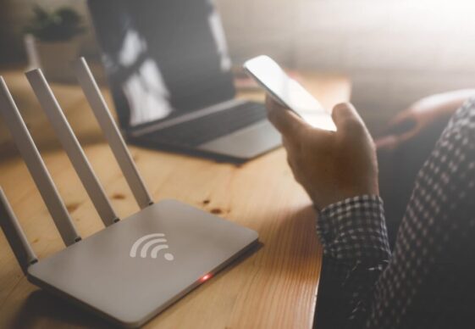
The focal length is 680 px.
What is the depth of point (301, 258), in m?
0.754
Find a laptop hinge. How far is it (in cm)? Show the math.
Position in the image: (187, 117)
Edge pixels: (129, 135), (246, 100)
Apparent size = sqrt((246 - 129)^2 + (135 - 100)^2) = 122 px
Real size ≈ 20.7 cm
Distance = focal length * real size / apparent size = 680 * 20.7 / 122 = 115.4 cm
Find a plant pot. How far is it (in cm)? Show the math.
Position in the image: (52, 58)
Edge pixels: (24, 41), (75, 79)
Apparent size = sqrt((75 - 24)^2 + (79 - 41)^2) = 64 px
Real size ≈ 12.3 cm
Distance = focal length * real size / apparent size = 680 * 12.3 / 64 = 130.7 cm
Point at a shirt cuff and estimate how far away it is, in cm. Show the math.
Position in the image: (355, 230)
Edge pixels: (317, 221), (387, 236)
Apparent size = sqrt((387 - 317)^2 + (236 - 221)^2) = 72 px
Real size ≈ 8.2 cm
Distance = focal length * real size / apparent size = 680 * 8.2 / 72 = 77.4 cm
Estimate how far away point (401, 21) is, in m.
1.541
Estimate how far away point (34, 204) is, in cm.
86.8
